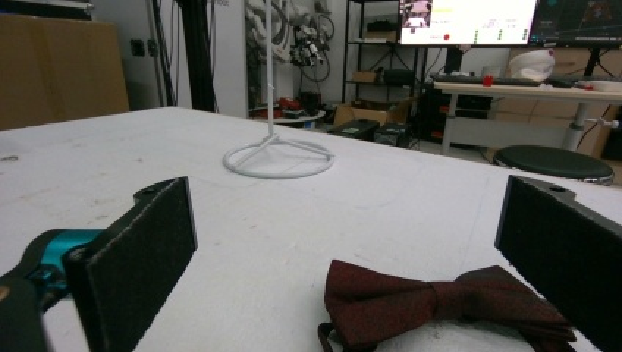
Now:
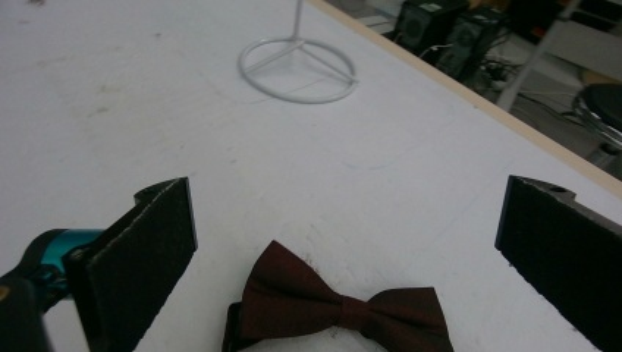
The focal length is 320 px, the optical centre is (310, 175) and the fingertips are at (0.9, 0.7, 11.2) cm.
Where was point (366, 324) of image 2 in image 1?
[464, 300]
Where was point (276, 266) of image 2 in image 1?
[348, 276]
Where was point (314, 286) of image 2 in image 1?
[395, 281]
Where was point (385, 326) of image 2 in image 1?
[483, 295]
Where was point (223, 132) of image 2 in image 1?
[233, 209]
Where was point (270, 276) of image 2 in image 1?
[347, 287]
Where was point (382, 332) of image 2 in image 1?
[484, 303]
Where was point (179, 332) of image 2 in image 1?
out of view
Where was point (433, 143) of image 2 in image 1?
[419, 180]
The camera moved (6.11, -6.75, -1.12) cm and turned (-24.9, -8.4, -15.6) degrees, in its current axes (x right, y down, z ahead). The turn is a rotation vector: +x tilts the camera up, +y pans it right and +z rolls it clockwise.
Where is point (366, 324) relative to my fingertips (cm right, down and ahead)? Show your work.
In image 1: (464, 300)
Lens distortion: small
Corrected for the turn = (464, 300) rotated by (24.9, 8.4, 15.6) degrees = (487, 202)
Shift in y = 202 - 324 = -122 px
Pixels from centre = 202 - 175 = 27 px
Depth = (focal length · move down - pixels from centre · move ahead) / shift = (320 · (-6.75) - 27 · (-1.12)) / (-122) = (-2160 - (-30.24)) / (-122) = -2129.76 / (-122) = 17.5 cm
Right of the camera = (x - centre x) · depth / focal length = (366 - 310) · 17.5 / 320 = 3.1 cm
Down from the camera = (y - centre y) · depth / focal length = (324 - 175) · 17.5 / 320 = 8.1 cm
From the fingertips = (right, down, depth) - fingertips = (3.1, 8.1, 17.5) - (0.9, 0.7, 11.2) = (2.2, 7.4, 6.3) cm
If I closed now, would that point be between the fingertips? no
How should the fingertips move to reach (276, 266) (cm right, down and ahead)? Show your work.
In image 1: (348, 276)
Lens distortion: small
Corrected for the turn = (348, 276) rotated by (24.9, 8.4, 15.6) degrees = (385, 148)
Shift in y = 148 - 266 = -118 px
Pixels from centre = 148 - 175 = -27 px
Depth = (focal length · move down - pixels from centre · move ahead) / shift = (320 · (-6.75) - (-27) · (-1.12)) / (-118) = (-2160 - 30.24) / (-118) = -2190.24 / (-118) = 18.6 cm
Right of the camera = (x - centre x) · depth / focal length = (276 - 310) · 18.6 / 320 = -2.0 cm
Down from the camera = (y - centre y) · depth / focal length = (266 - 175) · 18.6 / 320 = 5.3 cm
From the fingertips = (right, down, depth) - fingertips = (-2.0, 5.3, 18.6) - (0.9, 0.7, 11.2) = (-2.9, 4.6, 7.4) cm
If I closed now, would that point be between the fingertips? no
